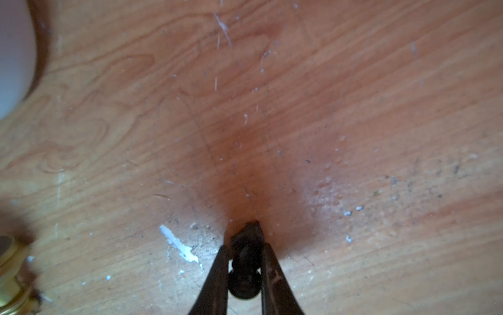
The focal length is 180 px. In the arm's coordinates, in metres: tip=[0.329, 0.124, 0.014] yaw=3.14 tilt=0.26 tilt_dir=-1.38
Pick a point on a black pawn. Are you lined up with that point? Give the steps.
Black pawn: pixel (243, 285)
Spot straight below the gripper: (247, 254)
Error right in the image ≈ -0.002 m
Error up in the image ≈ -0.007 m
Image right, in the arm's axes = (cos(yaw), sin(yaw)) = (cos(3.14), sin(3.14)) = (-1.000, 0.002)
Image up, in the arm's axes = (-sin(yaw), cos(yaw)) = (-0.002, -1.000)
Move = error right × image right + error up × image up = -0.002 × (-1.000, 0.002) + (-0.007) × (-0.002, -1.000) = (0.002, 0.007) m
Target = tip + move = (0.329, 0.124) + (0.002, 0.007) = (0.331, 0.131) m
Length of the move = √(0.002² + 0.007²) = 0.007 m
Lined up (within 0.02 m)? 0.007 < 0.02, so yes
